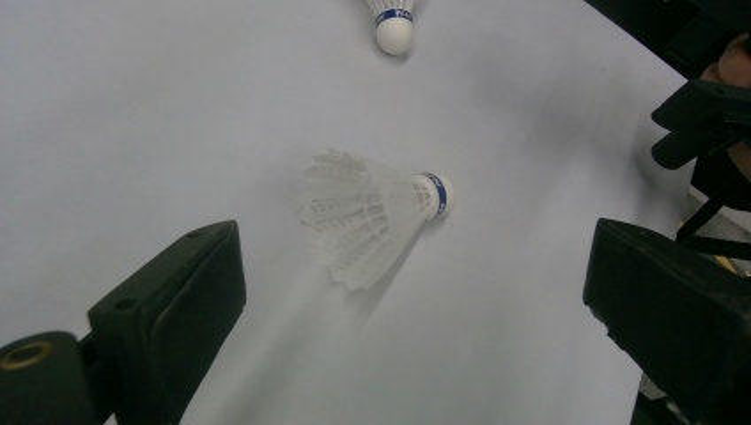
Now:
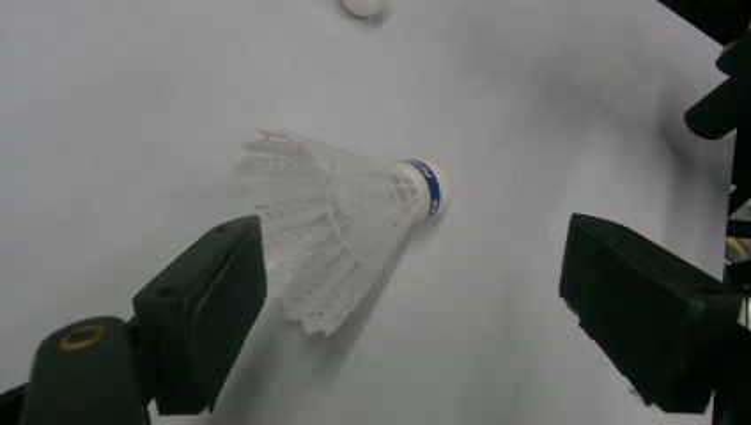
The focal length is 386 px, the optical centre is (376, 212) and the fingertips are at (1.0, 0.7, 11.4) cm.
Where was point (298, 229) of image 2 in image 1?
[342, 218]
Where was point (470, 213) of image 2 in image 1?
[469, 214]
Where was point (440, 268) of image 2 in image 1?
[443, 254]
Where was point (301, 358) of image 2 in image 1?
[342, 308]
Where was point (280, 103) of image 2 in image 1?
[330, 123]
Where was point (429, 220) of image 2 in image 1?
[437, 217]
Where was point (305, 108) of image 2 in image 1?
[348, 127]
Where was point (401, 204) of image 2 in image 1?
[419, 205]
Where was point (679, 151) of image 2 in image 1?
[647, 176]
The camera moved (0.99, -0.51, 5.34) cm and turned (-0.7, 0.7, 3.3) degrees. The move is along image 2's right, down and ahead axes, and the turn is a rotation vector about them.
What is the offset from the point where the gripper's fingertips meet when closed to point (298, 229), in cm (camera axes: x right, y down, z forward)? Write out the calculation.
Match in image 1: (342, 218)
Lens distortion: small
With the camera's turn undone = (342, 218) rotated by (0.7, -0.7, -3.3) degrees = (338, 215)
Disparity in x = 338 - 298 = 40 px
Pixels from centre = 338 - 376 = -38 px
Depth = (focal length · move right - pixels from centre · move ahead) / disparity = (386 · 0.99 - (-38) · 5.34) / 40 = (382.14 - (-202.92)) / 40 = 585.06 / 40 = 14.6 cm
Right of the camera = (x - centre x) · depth / focal length = (298 - 376) · 14.6 / 386 = -3.0 cm
Down from the camera = (y - centre y) · depth / focal length = (229 - 212) · 14.6 / 386 = 0.6 cm
From the fingertips = (right, down, depth) - fingertips = (-3.0, 0.6, 14.6) - (1.0, 0.7, 11.4) = (-4.0, -0.1, 3.2) cm
Is that point where the fingertips would close? no
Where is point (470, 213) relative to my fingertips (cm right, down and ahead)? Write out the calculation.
Match in image 1: (469, 214)
Lens distortion: small
With the camera's turn undone = (469, 214) rotated by (0.7, -0.7, -3.3) degrees = (464, 204)
Disparity in y = 204 - 213 = -9 px, too small to triangulate
Estimated depth ≈ 18.0 cm
Right of the camera = (x - centre x) · depth / focal length = (470 - 376) · 18.0 / 386 = 4.4 cm
Down from the camera = (y - centre y) · depth / focal length = (213 - 212) · 18.0 / 386 = 0.0 cm
From the fingertips = (right, down, depth) - fingertips = (4.4, 0.0, 18.0) - (1.0, 0.7, 11.4) = (3.4, -0.7, 6.6) cm
Is that point where the fingertips would close? no
